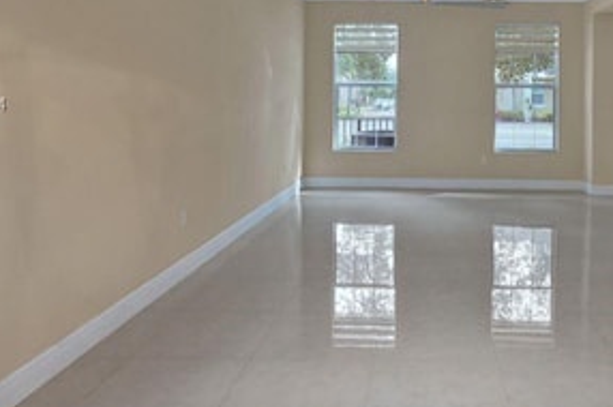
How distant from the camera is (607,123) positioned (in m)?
7.73

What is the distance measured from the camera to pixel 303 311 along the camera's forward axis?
3.99 metres

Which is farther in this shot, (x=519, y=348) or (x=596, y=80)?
(x=596, y=80)

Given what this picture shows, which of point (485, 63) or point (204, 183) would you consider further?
point (485, 63)

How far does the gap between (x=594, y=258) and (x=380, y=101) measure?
4431 mm

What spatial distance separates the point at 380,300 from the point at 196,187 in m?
1.65

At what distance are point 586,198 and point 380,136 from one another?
2.85 meters

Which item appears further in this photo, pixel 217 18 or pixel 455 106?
pixel 455 106

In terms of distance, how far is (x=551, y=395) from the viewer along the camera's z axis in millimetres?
2745

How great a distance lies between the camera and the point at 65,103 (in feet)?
10.5

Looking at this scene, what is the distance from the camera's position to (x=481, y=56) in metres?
8.32

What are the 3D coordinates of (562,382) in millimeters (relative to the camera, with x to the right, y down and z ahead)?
(1142, 790, 2855)

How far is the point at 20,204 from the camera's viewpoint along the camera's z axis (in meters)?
2.93

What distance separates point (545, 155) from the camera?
8.37m

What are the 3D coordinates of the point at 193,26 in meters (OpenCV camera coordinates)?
(-0.78, -1.27, 4.66)

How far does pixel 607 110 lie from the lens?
7.70 m

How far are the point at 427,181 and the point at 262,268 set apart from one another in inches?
169

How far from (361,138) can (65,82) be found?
5976 mm

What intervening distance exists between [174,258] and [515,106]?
218 inches

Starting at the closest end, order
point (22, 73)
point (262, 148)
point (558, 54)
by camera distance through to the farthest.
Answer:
point (22, 73) → point (262, 148) → point (558, 54)

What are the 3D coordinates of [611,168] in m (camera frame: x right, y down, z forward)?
(3.93, -0.43, 7.82)

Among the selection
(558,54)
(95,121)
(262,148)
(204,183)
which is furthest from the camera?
(558,54)

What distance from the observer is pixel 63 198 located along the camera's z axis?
322 cm
